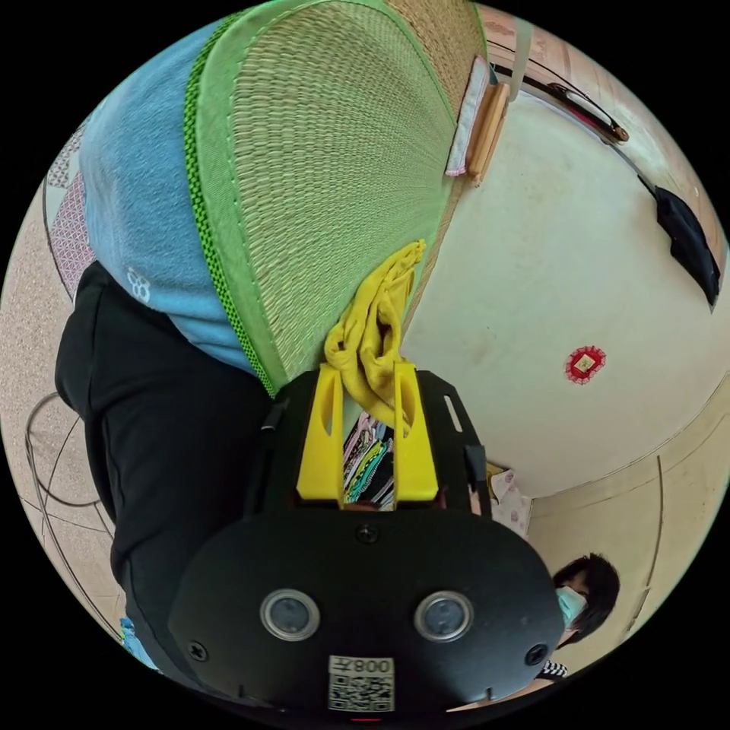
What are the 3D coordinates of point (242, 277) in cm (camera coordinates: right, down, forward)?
(-5.4, -4.2, 7.9)

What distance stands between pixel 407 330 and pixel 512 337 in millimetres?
645

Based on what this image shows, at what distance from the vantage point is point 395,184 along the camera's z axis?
0.174m

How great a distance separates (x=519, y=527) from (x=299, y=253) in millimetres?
2960

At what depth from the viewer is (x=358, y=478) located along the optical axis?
102.5 cm

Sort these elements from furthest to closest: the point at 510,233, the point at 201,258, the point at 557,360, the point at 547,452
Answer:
the point at 547,452
the point at 557,360
the point at 510,233
the point at 201,258

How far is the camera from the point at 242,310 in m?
0.087

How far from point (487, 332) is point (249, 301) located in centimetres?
128.5

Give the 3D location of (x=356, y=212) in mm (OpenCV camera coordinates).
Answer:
(-8, -131, 147)

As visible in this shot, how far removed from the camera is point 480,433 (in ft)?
5.730

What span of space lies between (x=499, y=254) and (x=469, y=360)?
700 mm

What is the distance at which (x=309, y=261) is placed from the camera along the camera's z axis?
119 millimetres

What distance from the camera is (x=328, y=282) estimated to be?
15.4 cm

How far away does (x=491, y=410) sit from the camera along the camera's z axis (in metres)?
1.537

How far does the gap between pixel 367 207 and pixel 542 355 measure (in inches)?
53.64

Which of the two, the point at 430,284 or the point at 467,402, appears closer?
the point at 430,284

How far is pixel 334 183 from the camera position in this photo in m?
0.099

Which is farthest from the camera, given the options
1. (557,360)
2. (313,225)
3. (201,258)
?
(557,360)

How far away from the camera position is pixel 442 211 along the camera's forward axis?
52.6 centimetres

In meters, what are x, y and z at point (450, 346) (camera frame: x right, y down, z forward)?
(0.535, -0.167, 1.298)

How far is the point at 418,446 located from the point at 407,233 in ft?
1.202

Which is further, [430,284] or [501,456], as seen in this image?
[501,456]
